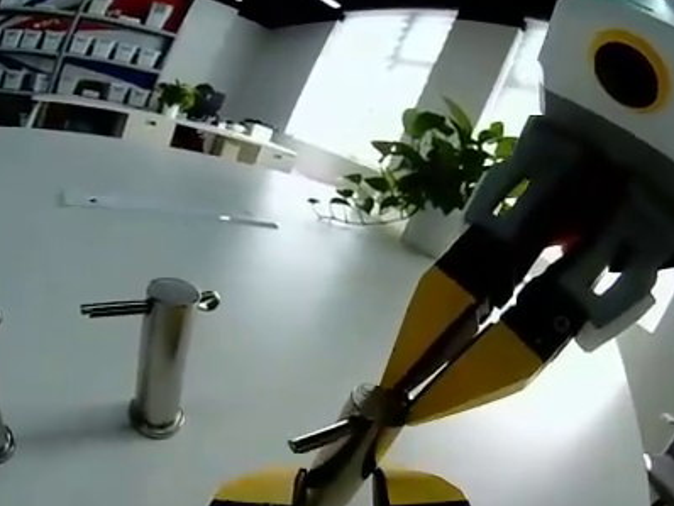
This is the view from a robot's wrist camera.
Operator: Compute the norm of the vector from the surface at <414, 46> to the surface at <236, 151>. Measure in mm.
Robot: approx. 2057 mm
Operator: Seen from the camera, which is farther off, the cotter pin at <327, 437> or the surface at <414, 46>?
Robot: the surface at <414, 46>
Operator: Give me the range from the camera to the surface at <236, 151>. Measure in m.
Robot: approx. 3.372 m
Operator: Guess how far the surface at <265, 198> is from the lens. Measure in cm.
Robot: approx. 64.2 cm
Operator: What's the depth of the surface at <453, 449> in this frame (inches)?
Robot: approx. 7.4 in
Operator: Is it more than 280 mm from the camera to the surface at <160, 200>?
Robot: yes
